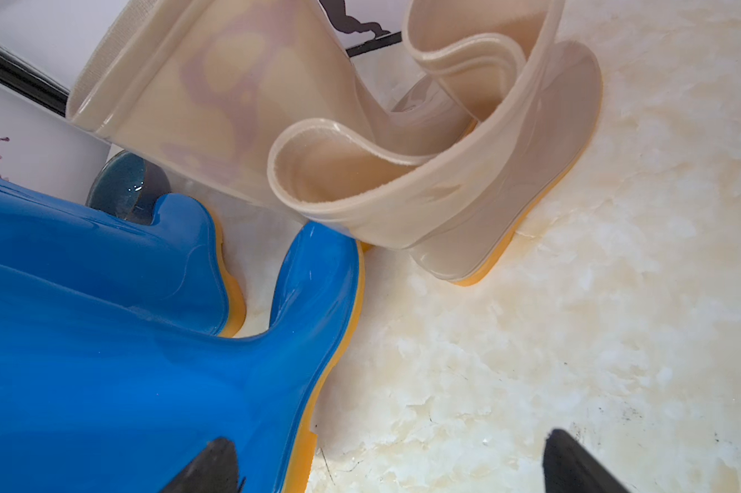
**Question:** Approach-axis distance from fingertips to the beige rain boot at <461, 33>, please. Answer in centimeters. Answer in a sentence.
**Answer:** The along-axis distance from the fingertips to the beige rain boot at <461, 33> works out to 8.9 cm.

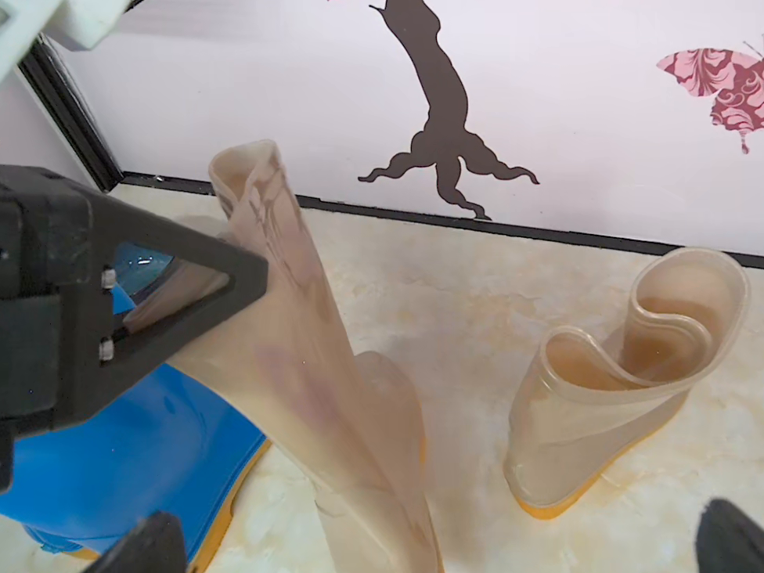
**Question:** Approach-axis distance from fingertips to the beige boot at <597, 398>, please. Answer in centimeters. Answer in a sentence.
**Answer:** The along-axis distance from the fingertips to the beige boot at <597, 398> works out to 12.9 cm.

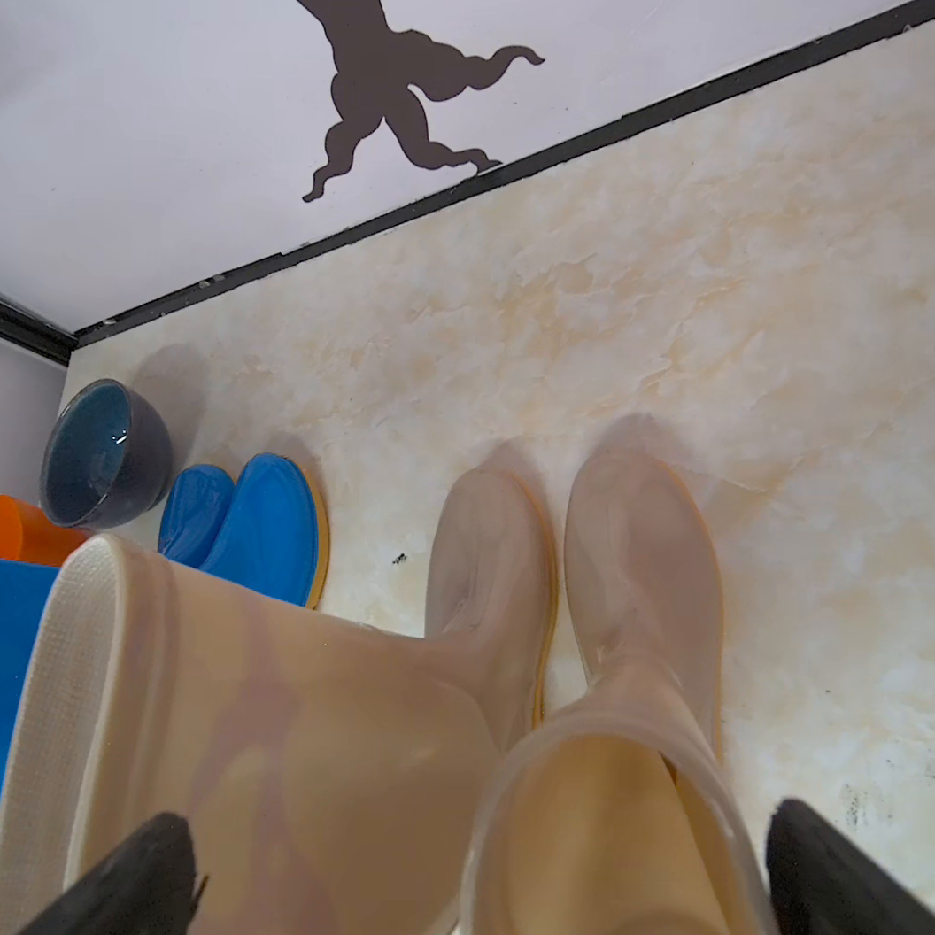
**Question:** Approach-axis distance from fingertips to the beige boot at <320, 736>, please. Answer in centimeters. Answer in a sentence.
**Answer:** The along-axis distance from the fingertips to the beige boot at <320, 736> works out to 9.3 cm.

